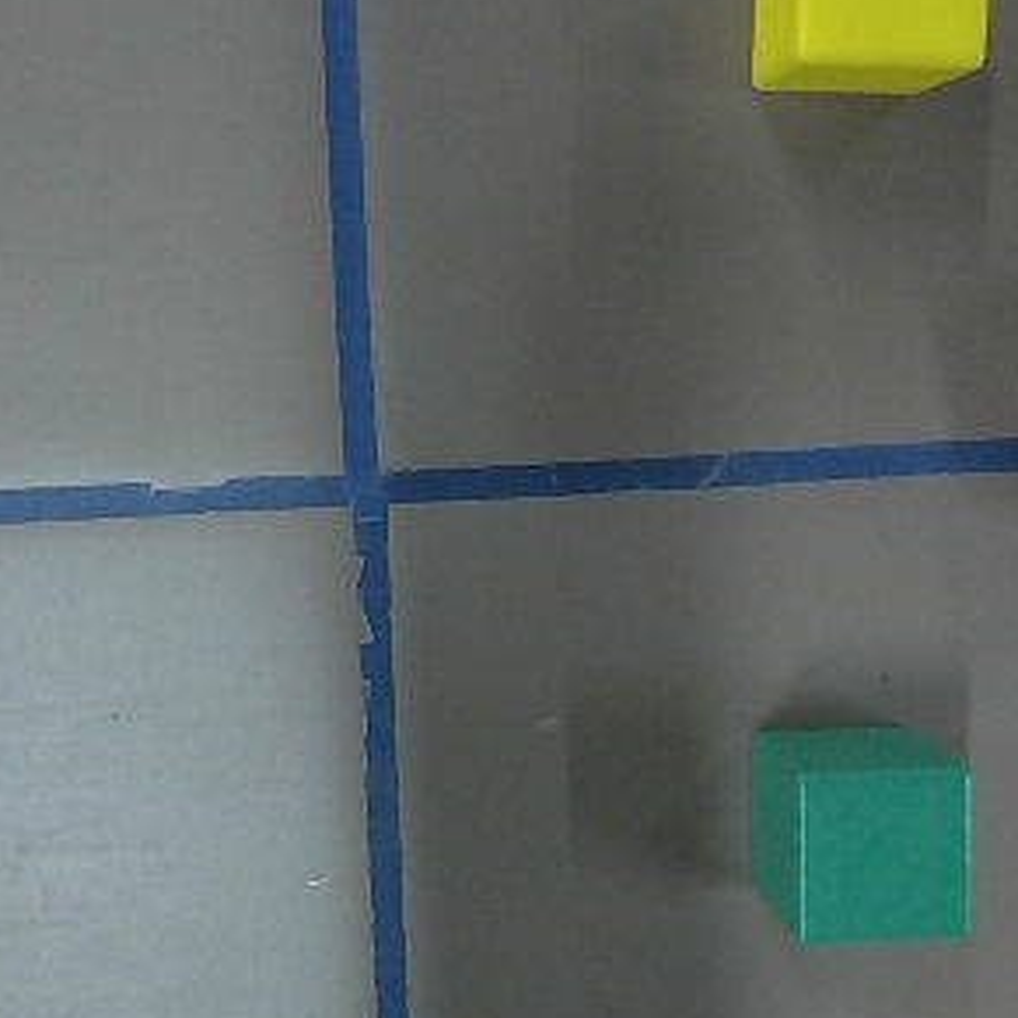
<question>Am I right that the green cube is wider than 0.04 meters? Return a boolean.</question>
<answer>True</answer>
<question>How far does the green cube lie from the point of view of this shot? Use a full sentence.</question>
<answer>From where the picture was taken, the green cube is about 0.450 meters away.</answer>
